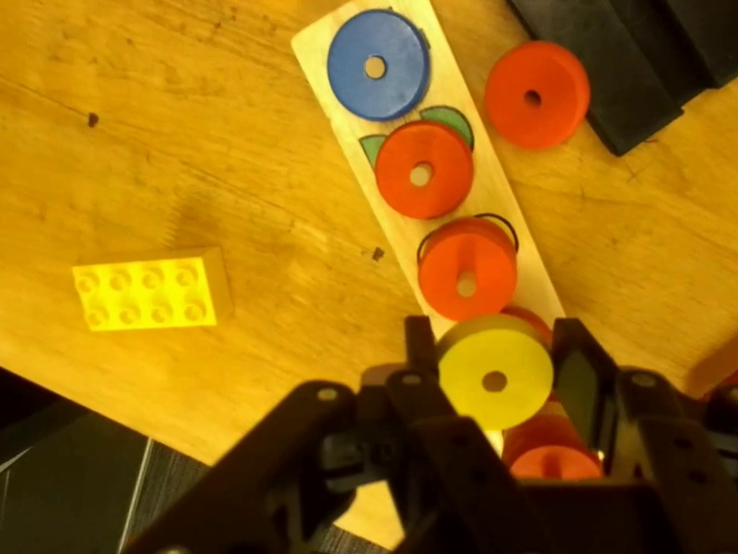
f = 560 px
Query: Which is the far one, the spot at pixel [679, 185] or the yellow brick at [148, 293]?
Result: The yellow brick at [148, 293] is further away.
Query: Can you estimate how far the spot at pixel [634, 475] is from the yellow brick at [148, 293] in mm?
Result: About 212 millimeters, straight-line.
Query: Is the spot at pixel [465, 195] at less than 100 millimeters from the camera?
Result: No
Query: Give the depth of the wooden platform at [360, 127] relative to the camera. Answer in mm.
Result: Close to 221 millimeters.
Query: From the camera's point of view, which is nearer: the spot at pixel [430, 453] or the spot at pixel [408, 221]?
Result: The spot at pixel [430, 453].
